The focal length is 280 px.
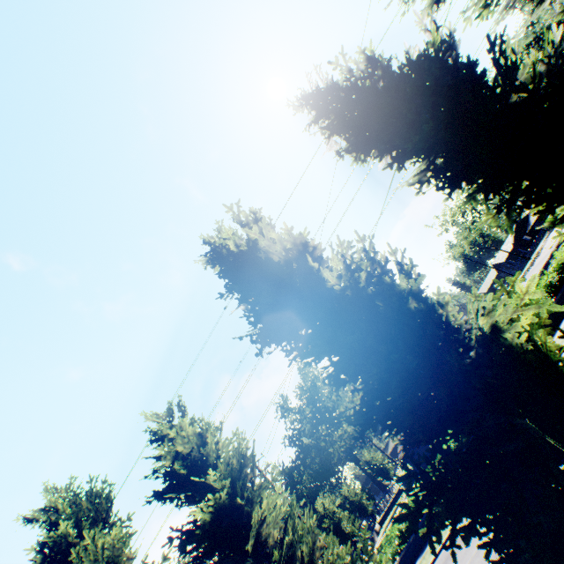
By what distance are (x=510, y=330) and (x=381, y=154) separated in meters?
4.88

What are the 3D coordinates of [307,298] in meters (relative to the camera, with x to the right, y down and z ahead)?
(0.56, 0.37, 6.32)

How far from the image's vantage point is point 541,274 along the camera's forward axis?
3744 cm

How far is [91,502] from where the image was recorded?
9.62m

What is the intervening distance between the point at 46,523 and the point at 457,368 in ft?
43.0

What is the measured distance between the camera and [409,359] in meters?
4.84

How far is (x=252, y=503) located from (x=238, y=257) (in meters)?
6.12

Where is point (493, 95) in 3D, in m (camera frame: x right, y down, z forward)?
(4.66, -4.10, 6.21)

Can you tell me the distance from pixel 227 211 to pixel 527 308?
7002mm

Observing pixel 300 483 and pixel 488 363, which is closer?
pixel 488 363

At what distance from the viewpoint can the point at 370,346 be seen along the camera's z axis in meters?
5.96

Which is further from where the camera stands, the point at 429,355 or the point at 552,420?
the point at 429,355

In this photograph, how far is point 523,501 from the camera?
3.85 m

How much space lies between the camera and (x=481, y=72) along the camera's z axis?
5.80 meters

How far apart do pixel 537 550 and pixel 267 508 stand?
5351 mm

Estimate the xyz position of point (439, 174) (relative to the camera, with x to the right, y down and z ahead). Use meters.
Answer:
(4.27, -2.93, 7.65)

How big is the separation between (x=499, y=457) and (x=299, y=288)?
4.41 metres

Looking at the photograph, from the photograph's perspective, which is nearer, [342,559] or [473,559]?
[342,559]

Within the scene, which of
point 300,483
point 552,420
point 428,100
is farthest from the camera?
point 300,483

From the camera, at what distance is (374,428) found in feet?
18.2

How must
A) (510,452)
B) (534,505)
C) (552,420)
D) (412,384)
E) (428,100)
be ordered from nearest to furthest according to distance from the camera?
(534,505), (552,420), (510,452), (412,384), (428,100)

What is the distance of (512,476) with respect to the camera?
438cm

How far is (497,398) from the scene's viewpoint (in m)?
4.17
